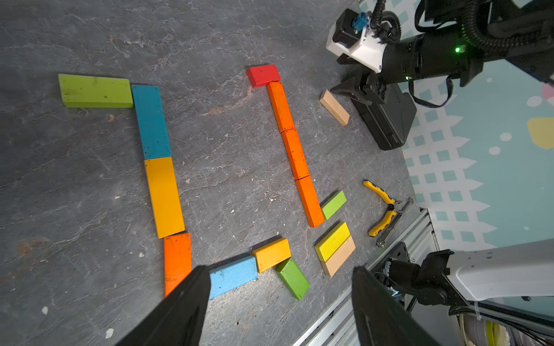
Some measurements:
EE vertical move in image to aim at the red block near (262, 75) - Up.
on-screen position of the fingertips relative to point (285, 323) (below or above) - Above.
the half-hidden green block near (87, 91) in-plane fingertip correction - Left 212mm, up 62mm.
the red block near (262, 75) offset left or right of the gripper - Left 30mm.
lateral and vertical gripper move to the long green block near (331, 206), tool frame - Right 108mm, down 156mm.
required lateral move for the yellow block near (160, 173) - Left.
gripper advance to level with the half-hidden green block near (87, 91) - 164mm.
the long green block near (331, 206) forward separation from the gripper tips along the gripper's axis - 258mm.
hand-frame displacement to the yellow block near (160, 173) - Left 146mm, down 25mm, forward 147mm.
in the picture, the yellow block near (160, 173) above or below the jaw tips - Above.
